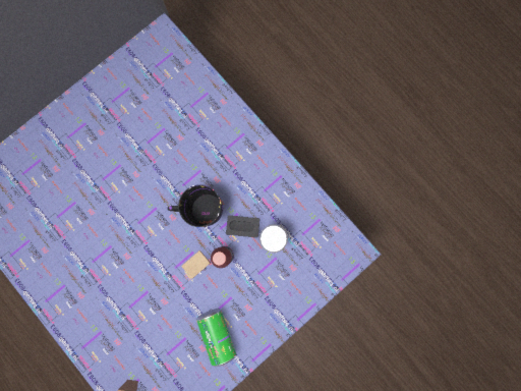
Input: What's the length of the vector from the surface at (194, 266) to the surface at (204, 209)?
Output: 15.0 cm
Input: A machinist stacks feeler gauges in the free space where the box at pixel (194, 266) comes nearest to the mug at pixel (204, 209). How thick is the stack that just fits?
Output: 6.6 cm
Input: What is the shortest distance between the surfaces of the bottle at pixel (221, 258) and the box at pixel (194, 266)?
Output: 1.4 cm
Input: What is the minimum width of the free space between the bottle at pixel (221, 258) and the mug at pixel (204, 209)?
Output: 5.7 cm
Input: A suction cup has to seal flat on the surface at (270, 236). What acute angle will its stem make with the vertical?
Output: 0°
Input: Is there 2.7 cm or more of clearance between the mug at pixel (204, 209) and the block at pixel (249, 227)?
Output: no
